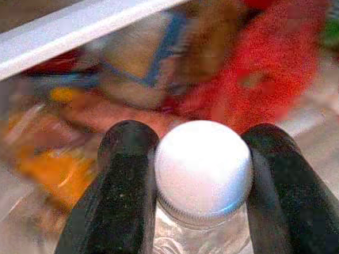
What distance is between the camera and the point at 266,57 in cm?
32.0

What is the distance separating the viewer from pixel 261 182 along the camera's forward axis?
7.8 centimetres

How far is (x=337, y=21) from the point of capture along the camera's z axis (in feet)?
1.016

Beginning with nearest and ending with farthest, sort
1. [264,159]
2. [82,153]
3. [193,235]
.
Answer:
[264,159] → [193,235] → [82,153]

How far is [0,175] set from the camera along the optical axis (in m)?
0.306

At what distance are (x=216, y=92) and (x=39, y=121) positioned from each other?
7.47 inches

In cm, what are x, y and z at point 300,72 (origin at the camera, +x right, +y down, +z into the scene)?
(13.2, -5.5, 32.1)

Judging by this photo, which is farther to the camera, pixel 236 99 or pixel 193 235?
pixel 236 99

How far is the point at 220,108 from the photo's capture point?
1.183 ft

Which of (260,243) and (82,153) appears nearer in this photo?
(260,243)

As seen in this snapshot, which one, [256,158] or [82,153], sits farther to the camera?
[82,153]

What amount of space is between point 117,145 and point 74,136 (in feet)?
0.883

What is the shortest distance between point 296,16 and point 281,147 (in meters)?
0.276

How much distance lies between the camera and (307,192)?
6.5 cm

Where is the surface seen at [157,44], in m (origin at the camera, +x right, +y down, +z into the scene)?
(-0.012, -0.088, 0.344)

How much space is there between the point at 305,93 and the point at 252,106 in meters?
0.063

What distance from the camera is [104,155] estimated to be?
85mm

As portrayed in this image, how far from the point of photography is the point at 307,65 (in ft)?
1.055

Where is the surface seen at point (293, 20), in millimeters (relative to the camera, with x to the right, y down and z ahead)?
(122, -105, 312)

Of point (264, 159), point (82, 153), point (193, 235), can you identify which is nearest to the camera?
point (264, 159)

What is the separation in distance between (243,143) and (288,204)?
0.027 m

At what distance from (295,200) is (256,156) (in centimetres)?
2.1

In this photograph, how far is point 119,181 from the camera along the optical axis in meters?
0.069
